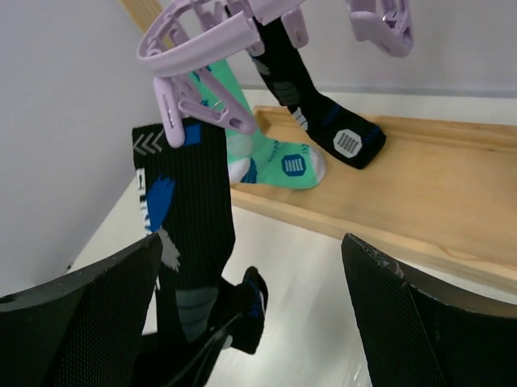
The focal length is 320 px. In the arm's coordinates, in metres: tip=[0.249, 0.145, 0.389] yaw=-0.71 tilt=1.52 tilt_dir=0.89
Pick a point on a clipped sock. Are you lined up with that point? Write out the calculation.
Clipped sock: at (189, 210)
Going straight down, the gripper lands at: (359, 361)
Error right in the picture ≈ -0.073 m
Error up in the picture ≈ 0.065 m
Picture right, in the arm's axes = (cos(yaw), sin(yaw)) = (cos(-0.71), sin(-0.71)) = (0.758, -0.652)
Picture up, in the arm's axes = (-sin(yaw), cos(yaw)) = (0.652, 0.758)
Move = error right * picture right + error up * picture up = -0.073 * (0.758, -0.652) + 0.065 * (0.652, 0.758) = (-0.013, 0.097) m
Goal = tip + move = (0.249, 0.145) + (-0.013, 0.097) = (0.236, 0.242) m
Length of the move = sqrt((-0.013)^2 + 0.097^2) = 0.098 m
Lined up (within 0.02 m)? 0.098 >= 0.02, so no
